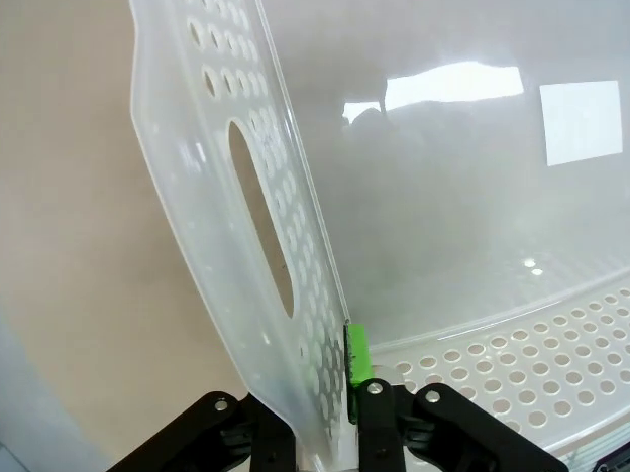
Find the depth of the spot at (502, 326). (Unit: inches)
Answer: 6.3 inches.
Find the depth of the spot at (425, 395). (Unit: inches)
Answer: 3.7 inches.
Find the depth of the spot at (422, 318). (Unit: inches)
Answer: 6.4 inches.
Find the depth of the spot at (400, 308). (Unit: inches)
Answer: 6.4 inches.
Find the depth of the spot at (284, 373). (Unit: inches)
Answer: 3.3 inches.
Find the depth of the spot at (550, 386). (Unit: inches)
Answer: 4.7 inches.
